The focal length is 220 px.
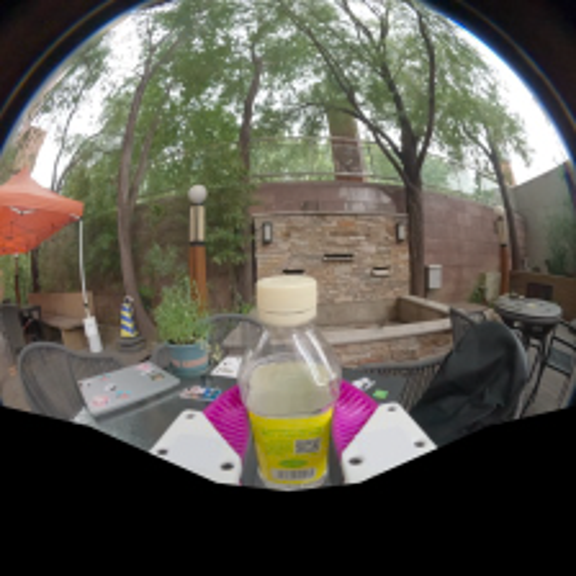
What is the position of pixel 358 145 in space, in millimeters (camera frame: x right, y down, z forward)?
(1135, -2318, 3017)

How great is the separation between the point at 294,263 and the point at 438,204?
2813 mm

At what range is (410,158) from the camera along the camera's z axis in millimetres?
2885

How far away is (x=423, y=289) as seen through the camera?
10.856 feet

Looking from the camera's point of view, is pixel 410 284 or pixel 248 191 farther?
pixel 410 284

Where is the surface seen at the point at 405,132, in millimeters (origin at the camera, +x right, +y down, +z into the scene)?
(1983, -2649, 2751)

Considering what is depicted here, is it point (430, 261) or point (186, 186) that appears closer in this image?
point (186, 186)

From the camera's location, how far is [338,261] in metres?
3.277

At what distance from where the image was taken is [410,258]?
3.334m

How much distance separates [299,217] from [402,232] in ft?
5.613

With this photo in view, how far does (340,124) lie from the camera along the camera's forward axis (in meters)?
2.917

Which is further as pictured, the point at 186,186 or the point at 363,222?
the point at 363,222

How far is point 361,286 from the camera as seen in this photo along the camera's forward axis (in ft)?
10.992

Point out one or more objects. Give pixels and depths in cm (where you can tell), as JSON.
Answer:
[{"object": "stone outdoor fireplace", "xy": [335, 253], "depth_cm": 326.1}, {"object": "small potted plant", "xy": [183, 322]}, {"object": "table", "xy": [135, 425]}, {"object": "red umbrella", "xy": [32, 212]}, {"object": "bottle", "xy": [289, 376]}, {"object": "lamp post", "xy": [196, 237], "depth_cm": 231.0}]

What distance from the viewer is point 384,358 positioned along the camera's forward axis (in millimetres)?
1737

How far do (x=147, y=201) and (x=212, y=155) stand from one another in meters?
1.112

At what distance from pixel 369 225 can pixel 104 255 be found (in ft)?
14.077

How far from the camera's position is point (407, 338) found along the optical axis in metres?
1.721
